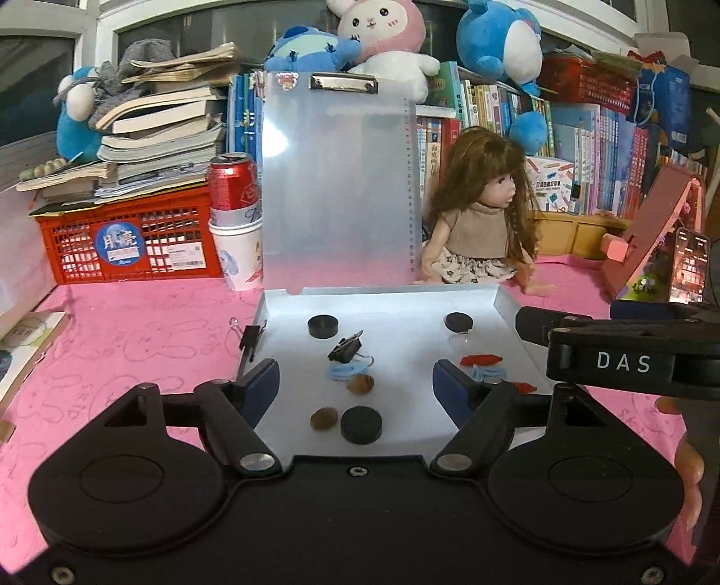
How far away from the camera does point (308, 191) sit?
0.444m

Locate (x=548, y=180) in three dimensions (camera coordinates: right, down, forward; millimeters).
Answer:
(343, -185, 515)

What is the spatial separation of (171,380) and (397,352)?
0.773 feet

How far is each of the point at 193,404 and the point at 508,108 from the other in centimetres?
63.8

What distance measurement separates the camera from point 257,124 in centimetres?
41.8

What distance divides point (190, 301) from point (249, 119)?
26.8cm

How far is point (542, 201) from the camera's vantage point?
1.748 feet

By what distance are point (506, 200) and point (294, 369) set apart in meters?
0.349

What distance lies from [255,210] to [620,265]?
57.1 centimetres

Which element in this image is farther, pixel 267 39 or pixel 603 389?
pixel 267 39

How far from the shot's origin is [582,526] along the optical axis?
1.37 inches

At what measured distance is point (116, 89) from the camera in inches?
15.36

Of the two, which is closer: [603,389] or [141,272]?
[603,389]

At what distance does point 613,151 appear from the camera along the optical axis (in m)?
0.521

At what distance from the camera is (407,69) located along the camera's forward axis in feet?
1.544

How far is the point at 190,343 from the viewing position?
1.135 ft

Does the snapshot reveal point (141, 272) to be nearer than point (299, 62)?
No

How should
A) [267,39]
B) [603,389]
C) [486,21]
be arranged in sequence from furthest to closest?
[267,39]
[486,21]
[603,389]

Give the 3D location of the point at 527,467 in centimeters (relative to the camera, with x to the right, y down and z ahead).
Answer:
(3.3, 3.6, 5.3)

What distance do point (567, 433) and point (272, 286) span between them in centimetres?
40.4

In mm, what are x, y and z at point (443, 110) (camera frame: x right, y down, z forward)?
(132, -268, 459)

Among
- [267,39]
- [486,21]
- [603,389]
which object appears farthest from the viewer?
[267,39]

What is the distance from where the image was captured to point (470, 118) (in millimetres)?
512
